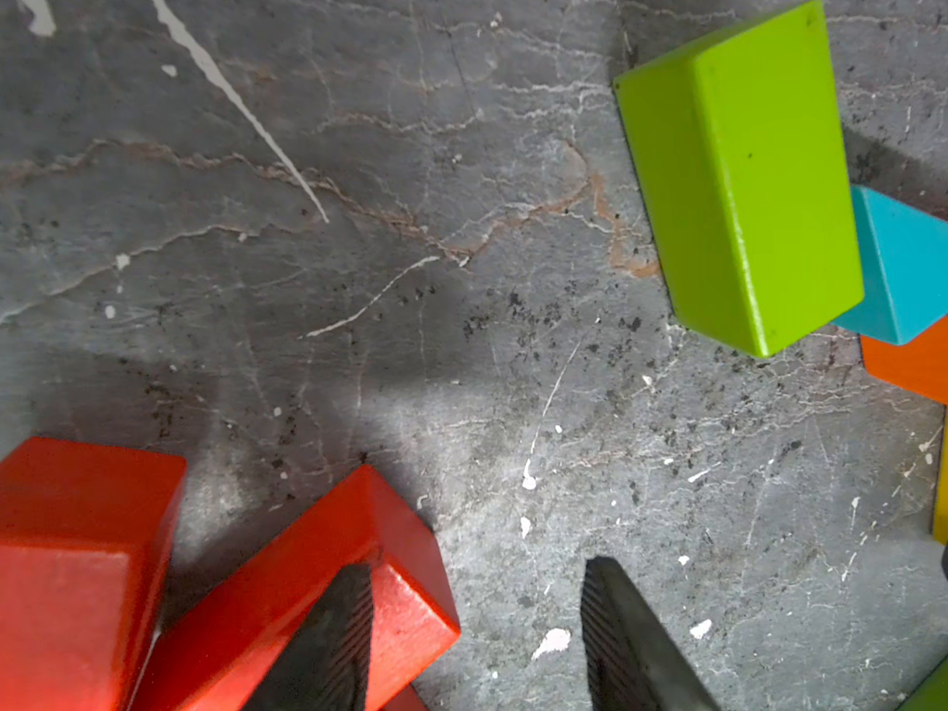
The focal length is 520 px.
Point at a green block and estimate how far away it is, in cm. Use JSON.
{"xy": [730, 113], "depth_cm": 9.6}
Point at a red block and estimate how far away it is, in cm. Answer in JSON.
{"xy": [46, 553], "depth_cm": 8.0}
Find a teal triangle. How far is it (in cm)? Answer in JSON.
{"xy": [926, 262], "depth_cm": 11.7}
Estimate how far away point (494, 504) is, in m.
0.14
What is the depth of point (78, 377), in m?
0.10
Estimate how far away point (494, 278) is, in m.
0.12
